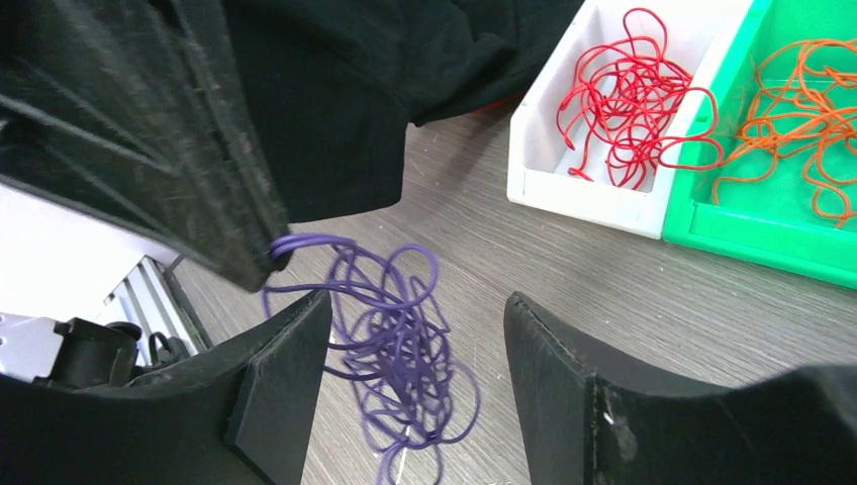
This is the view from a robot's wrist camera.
### After a top-bottom mirror of this image, would the part of the white bin located at (703, 22) sit in the right or left half?
right

### Sliding the white bin located at (703, 22) straight sideways out of the frame, which way is the longer trip, left or right?
left

